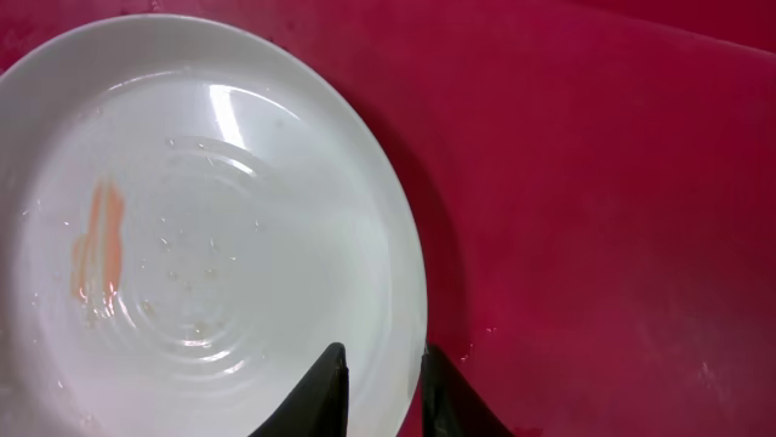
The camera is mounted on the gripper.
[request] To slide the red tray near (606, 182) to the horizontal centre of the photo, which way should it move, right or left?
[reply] left
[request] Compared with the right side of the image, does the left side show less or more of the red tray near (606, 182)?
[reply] less
